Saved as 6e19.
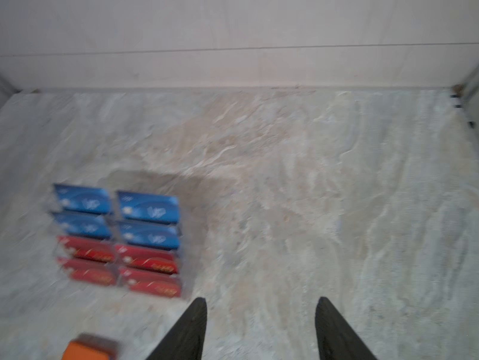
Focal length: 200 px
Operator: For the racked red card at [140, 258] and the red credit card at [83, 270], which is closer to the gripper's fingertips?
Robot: the racked red card
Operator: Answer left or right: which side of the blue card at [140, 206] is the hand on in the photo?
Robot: right
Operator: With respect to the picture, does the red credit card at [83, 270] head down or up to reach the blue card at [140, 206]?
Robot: up
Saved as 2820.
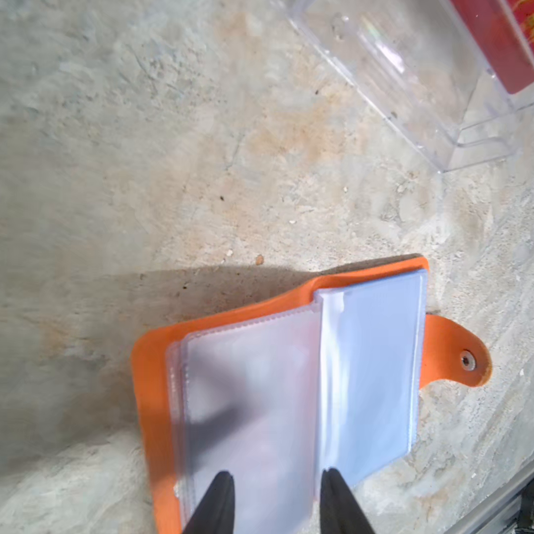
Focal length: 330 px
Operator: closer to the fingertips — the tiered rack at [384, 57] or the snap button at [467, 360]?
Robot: the snap button
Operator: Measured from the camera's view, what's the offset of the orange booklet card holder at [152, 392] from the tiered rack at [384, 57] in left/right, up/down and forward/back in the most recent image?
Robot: left by 8.3 cm, down by 11.8 cm, back by 2.5 cm
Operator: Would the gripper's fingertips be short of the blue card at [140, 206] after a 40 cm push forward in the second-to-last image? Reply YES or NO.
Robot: NO
